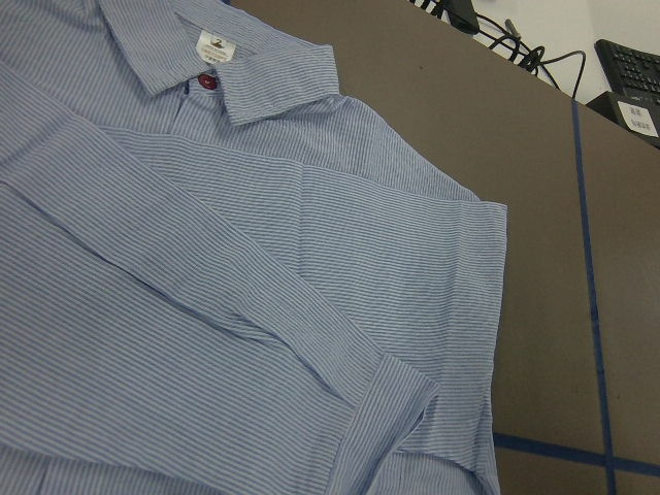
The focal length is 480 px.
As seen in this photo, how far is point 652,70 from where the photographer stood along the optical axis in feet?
2.985

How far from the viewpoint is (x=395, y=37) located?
17.95 inches

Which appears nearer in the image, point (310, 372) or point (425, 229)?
point (310, 372)

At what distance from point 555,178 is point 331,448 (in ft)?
1.222

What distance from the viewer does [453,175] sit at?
42.9 cm

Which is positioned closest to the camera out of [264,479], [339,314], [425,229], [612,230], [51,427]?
[51,427]

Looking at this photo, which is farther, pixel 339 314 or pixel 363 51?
pixel 363 51

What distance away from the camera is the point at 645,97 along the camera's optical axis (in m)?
0.858

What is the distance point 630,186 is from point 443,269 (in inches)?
13.27

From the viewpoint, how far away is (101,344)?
250mm

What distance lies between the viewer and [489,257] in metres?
0.404

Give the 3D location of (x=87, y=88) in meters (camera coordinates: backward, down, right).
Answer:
(-0.300, -0.102, -0.153)

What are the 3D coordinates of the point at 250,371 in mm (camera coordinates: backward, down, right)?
(-280, 71, -47)

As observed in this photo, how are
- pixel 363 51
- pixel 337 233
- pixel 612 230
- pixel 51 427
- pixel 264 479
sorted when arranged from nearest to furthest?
1. pixel 51 427
2. pixel 264 479
3. pixel 337 233
4. pixel 363 51
5. pixel 612 230

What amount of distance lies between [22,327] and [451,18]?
0.667 meters

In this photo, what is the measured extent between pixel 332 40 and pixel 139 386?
0.319 metres

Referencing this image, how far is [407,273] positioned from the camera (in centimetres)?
36.7

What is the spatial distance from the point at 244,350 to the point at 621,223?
1.493 ft

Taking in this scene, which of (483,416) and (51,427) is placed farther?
(483,416)

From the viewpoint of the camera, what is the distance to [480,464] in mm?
334

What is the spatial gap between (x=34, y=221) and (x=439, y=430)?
28.3 cm

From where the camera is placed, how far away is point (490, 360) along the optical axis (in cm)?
36.1

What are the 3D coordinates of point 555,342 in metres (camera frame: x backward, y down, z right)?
(-0.418, 0.081, 0.196)
